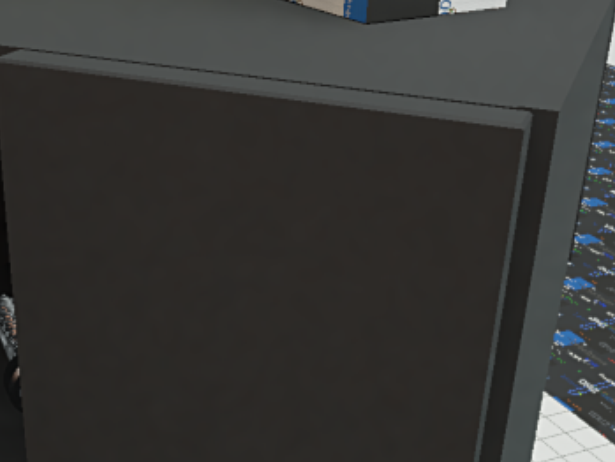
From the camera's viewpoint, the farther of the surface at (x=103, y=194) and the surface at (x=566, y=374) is the surface at (x=566, y=374).
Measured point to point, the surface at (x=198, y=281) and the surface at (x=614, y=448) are 0.90 metres apart.
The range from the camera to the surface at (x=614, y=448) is 1.09 metres.
